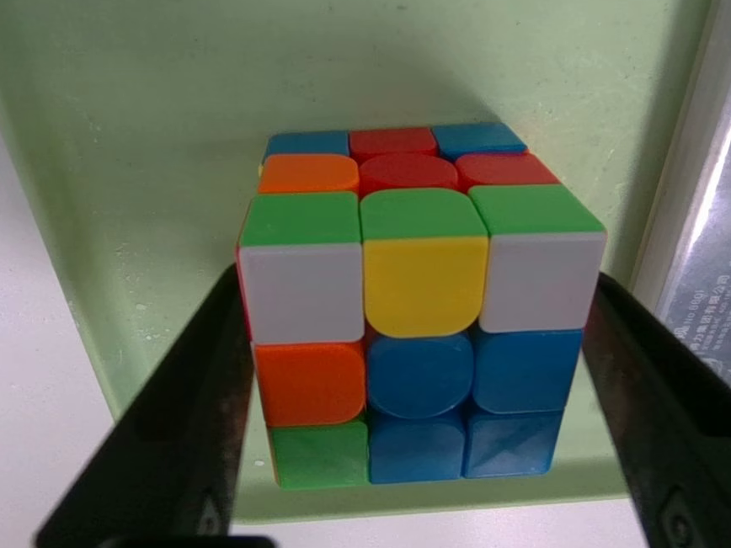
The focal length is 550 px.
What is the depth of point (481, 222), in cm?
8.2
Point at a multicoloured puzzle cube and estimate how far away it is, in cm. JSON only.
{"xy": [423, 242], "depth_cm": 7.8}
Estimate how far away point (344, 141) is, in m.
0.117
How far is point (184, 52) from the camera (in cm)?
11.3
